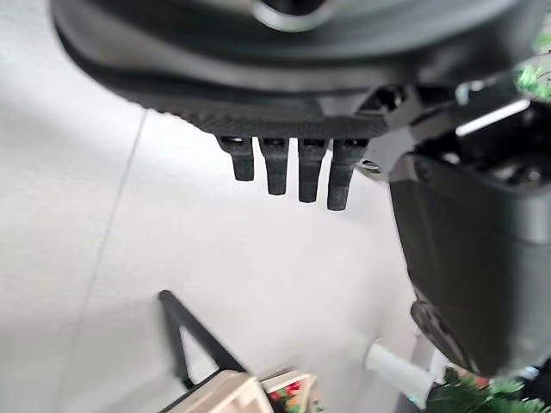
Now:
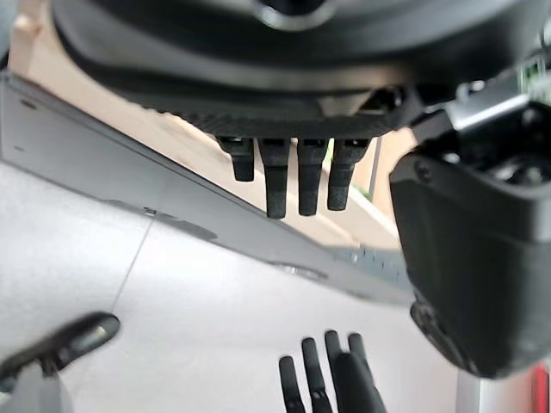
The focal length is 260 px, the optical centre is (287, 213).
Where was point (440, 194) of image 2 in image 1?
on the gripper
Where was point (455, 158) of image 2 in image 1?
on the gripper
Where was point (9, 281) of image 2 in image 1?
[39, 58]
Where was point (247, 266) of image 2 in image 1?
hidden
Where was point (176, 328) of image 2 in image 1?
[199, 151]
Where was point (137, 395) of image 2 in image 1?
[168, 200]
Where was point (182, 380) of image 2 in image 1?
[207, 200]
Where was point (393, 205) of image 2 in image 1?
on the gripper
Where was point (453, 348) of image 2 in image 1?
on the gripper
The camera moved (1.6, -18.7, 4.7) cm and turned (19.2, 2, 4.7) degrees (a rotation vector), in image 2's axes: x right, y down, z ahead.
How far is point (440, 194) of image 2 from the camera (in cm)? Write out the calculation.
In image 1: it moves with the camera, so can't triangulate
Estimated depth ≈ 6.5 cm
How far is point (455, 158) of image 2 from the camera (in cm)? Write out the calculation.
In image 1: it moves with the camera, so can't triangulate
Estimated depth ≈ 6.2 cm
